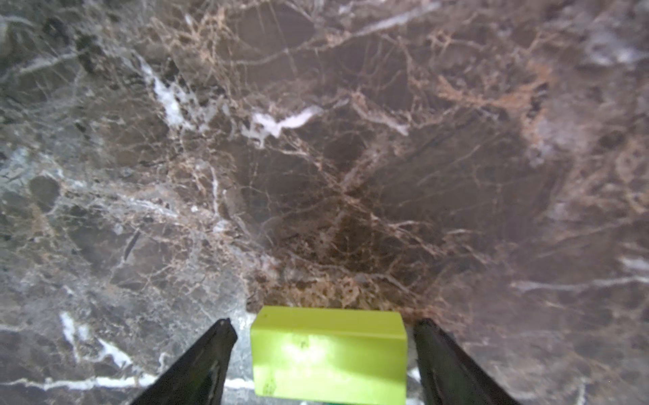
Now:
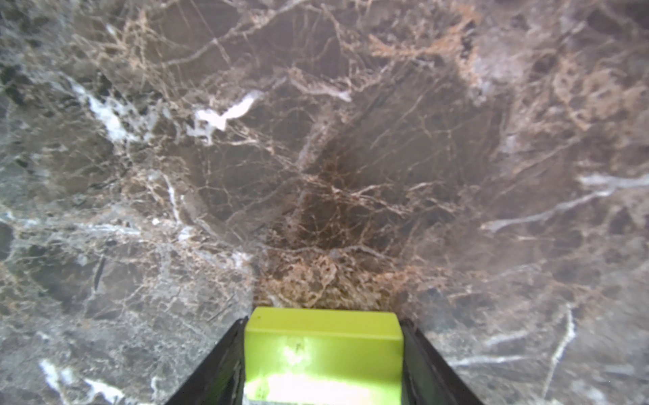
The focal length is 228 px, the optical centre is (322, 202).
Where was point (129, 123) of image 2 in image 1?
[188, 111]
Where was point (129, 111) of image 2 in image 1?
[190, 100]
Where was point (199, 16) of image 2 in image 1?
[276, 24]
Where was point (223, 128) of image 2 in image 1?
[277, 135]
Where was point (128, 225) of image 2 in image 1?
[167, 206]
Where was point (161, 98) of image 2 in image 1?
[223, 94]
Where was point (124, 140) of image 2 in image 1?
[180, 126]
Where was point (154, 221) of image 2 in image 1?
[193, 208]
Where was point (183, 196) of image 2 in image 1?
[225, 191]
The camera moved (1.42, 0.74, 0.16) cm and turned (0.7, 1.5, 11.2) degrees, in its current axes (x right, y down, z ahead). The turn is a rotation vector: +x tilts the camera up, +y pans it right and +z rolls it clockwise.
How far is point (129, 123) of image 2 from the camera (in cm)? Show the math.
Match in image 1: (188, 111)
Lens distortion: small
With the camera's turn undone = (188, 111) rotated by (-0.7, -1.5, -11.2) degrees = (165, 141)
Shift in x = 165 - 129 = 36 px
Pixels from centre = 165 - 322 = -157 px
Depth = (focal length * move right - pixels from centre * move ahead) / shift = (228 * 1.42 - (-157) * 0.16) / 36 = (323.76 - (-25.12)) / 36 = 348.88 / 36 = 9.7 cm
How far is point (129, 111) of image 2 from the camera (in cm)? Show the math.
Match in image 1: (190, 100)
Lens distortion: small
With the camera's turn undone = (190, 100) rotated by (-0.7, -1.5, -11.2) degrees = (165, 130)
Shift in x = 165 - 129 = 36 px
Pixels from centre = 165 - 322 = -157 px
Depth = (focal length * move right - pixels from centre * move ahead) / shift = (228 * 1.42 - (-157) * 0.16) / 36 = (323.76 - (-25.12)) / 36 = 348.88 / 36 = 9.7 cm
